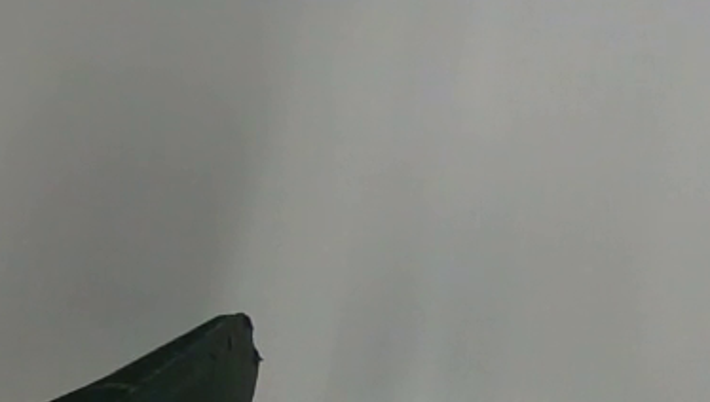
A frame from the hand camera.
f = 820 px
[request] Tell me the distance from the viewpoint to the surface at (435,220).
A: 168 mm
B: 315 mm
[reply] B
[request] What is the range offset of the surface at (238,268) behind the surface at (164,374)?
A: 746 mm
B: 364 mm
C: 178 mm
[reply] C
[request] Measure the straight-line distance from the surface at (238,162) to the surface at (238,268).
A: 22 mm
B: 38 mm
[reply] B
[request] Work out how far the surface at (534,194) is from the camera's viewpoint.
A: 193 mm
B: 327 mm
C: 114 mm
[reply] B
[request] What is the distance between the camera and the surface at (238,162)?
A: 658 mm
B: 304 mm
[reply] B
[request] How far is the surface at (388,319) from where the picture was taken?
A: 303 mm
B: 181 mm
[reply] A
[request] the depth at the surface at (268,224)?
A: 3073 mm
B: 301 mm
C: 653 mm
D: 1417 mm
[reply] B
